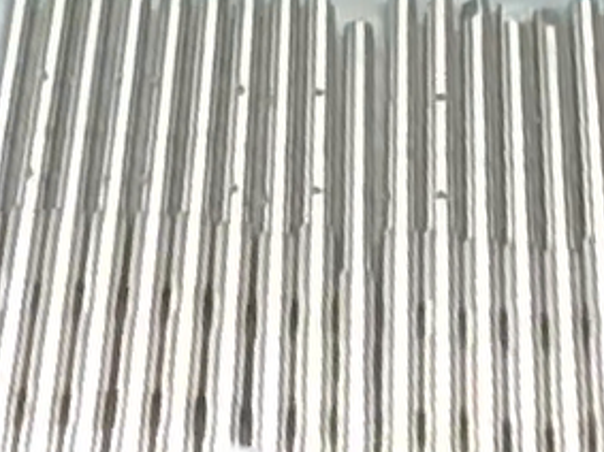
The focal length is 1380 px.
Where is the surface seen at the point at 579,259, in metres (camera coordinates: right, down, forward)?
(0.069, 0.008, 0.340)

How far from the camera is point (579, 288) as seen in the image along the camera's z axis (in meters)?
0.336

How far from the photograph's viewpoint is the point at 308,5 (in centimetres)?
37.0

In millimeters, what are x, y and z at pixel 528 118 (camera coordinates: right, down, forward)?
(59, -28, 357)

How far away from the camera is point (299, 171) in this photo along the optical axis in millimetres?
351

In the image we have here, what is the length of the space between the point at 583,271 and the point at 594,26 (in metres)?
0.072

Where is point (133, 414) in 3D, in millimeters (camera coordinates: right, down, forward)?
(-39, 44, 323)

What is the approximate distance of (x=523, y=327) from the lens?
332 mm

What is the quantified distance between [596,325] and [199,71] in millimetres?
122

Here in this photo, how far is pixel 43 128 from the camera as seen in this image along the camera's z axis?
35.5 centimetres

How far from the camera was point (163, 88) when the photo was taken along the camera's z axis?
0.361 metres

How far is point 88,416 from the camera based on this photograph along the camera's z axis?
324 mm

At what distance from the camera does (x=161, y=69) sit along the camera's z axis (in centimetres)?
36.4

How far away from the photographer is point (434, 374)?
1.077ft
